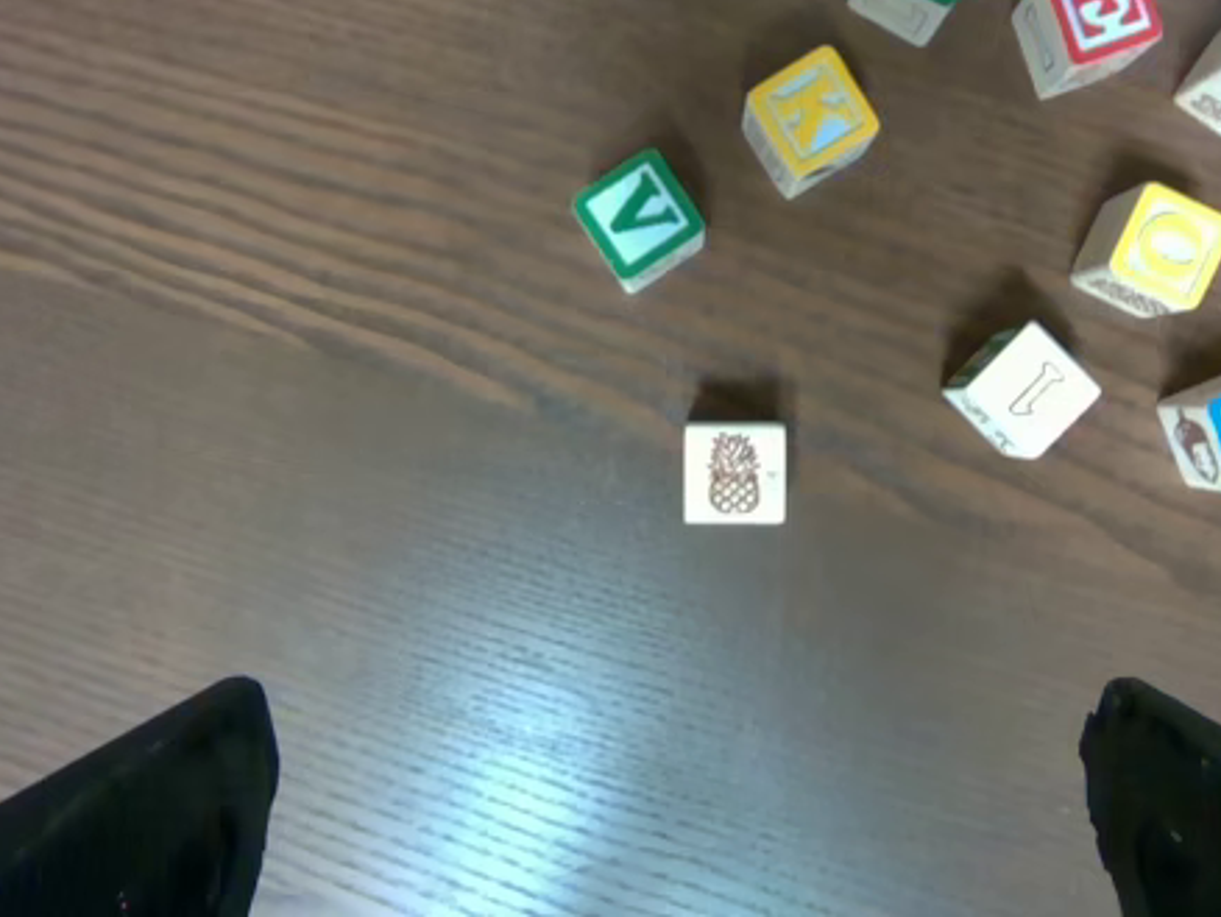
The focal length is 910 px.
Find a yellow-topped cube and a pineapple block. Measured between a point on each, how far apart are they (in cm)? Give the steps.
Yellow-topped cube: at (812, 126), depth ~ 26.9 cm
Pineapple block: at (737, 452), depth ~ 27.1 cm
Offset across the image ~ 10.0 cm
Depth offset = 27.1 - 26.9 = 0.2 cm
Total distance = sqrt(offset across the image**2 + depth offset**2) = sqrt(10.0**2 + 0.2**2) = 10.0 cm
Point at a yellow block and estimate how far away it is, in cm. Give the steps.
Position in the image: (1177, 232)
Edges: (1148, 294), (1194, 202)
Apparent span = sqrt((1194 - 1148)**2 + (294 - 202)**2) = 103 px
True span ~ 3.1 cm
Depth = focal length * true span / apparent span = 910 * 3.1 / 103 = 27.4 cm
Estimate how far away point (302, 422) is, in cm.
30.4
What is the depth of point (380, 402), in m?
0.303
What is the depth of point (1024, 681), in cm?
30.1
